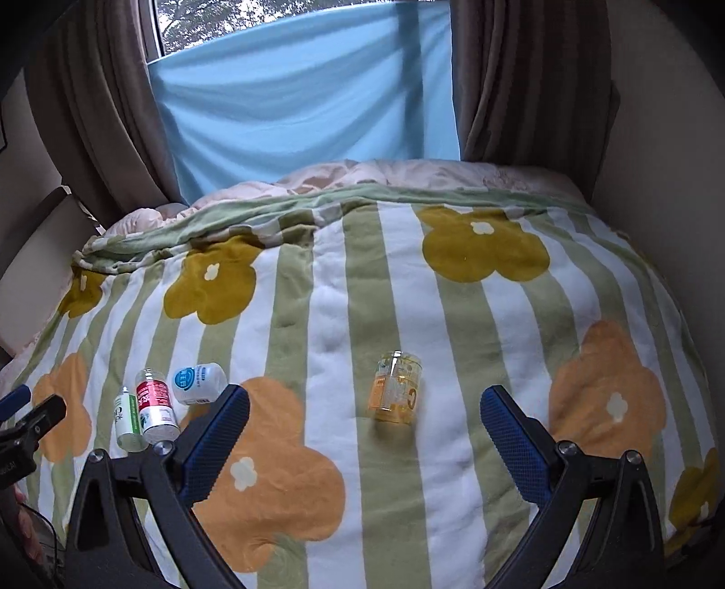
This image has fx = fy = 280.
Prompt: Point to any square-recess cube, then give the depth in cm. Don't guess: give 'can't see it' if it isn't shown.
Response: can't see it

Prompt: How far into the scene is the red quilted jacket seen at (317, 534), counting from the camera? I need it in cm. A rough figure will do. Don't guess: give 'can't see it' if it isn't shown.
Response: can't see it

Prompt: what is distance of the spot at pixel (297, 513) to the camera
I need it in cm. A rough figure will do.
Response: 27 centimetres

Prompt: which of the spot at pixel (384, 509) and the spot at pixel (590, 393) does the camera see from farther away
Response: the spot at pixel (590, 393)

Prompt: At which pixel can you see any cup, and how far away, in cm? Don't guess: give 'can't see it' if it isn't shown.
Response: (154, 405), 32 centimetres

